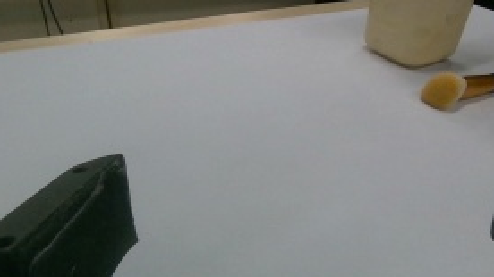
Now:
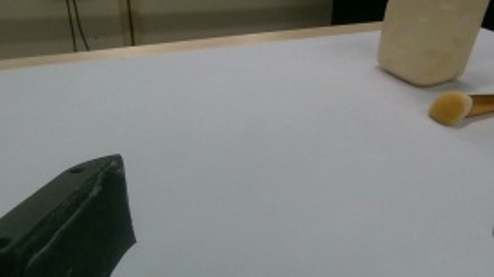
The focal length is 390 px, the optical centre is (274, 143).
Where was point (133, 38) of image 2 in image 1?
[110, 20]
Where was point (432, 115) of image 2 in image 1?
[424, 98]
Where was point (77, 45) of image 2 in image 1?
[50, 29]
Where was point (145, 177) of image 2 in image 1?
hidden
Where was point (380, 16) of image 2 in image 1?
out of view
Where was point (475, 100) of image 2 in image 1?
[469, 82]
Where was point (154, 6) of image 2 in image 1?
out of view
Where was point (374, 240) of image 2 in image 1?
[368, 242]
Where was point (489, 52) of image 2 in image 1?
[482, 30]
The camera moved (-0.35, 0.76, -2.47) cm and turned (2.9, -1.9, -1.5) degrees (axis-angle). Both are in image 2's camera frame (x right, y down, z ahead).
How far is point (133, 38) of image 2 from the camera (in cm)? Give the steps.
Match in image 1: (110, 20)
Lens distortion: small
Corrected for the turn = (110, 20) rotated by (-2.9, 1.9, 1.5) degrees = (130, 39)
Shift in x = 130 - 133 = -3 px, too small to triangulate
Depth: about 151.0 cm
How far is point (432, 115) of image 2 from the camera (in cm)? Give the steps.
Match in image 1: (424, 98)
Lens distortion: small
Corrected for the turn = (424, 98) rotated by (-2.9, 1.9, 1.5) degrees = (439, 122)
Shift in x = 439 - 432 = 7 px, too small to triangulate
Depth: about 36.1 cm
